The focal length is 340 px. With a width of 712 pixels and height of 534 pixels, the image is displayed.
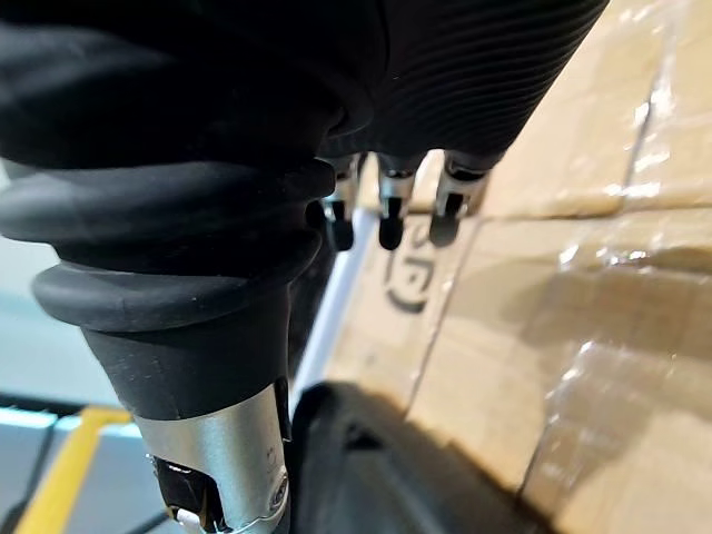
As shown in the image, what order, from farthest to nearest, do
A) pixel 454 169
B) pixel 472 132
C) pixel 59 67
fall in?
pixel 454 169 > pixel 472 132 > pixel 59 67

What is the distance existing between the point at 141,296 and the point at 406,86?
0.06 meters

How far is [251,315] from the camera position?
0.06 metres

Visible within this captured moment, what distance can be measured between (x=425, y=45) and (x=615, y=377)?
0.521ft

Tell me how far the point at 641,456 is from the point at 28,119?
7.96 inches

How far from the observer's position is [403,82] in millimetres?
69

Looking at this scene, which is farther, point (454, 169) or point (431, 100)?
point (454, 169)

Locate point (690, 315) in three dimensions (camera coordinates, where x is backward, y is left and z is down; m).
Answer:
(-0.127, -0.131, 0.013)

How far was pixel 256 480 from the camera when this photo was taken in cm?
7.2

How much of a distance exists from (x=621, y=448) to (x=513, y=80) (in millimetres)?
153

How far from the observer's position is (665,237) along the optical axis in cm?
13.8

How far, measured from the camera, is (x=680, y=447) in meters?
0.12

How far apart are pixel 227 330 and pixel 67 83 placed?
0.04 m

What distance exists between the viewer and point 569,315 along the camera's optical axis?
0.17m

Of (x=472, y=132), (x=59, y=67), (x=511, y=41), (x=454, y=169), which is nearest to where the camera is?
(x=59, y=67)

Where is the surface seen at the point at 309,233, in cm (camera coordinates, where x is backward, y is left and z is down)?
(-6.7, 0.8, -1.0)

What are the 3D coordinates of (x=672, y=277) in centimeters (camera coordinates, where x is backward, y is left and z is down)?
(-13.4, -13.0, -0.2)

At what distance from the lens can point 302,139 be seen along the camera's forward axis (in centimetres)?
5.4

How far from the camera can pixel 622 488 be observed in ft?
0.45

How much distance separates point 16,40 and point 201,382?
0.175ft

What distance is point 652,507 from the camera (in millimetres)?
125

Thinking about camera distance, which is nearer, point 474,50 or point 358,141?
point 474,50
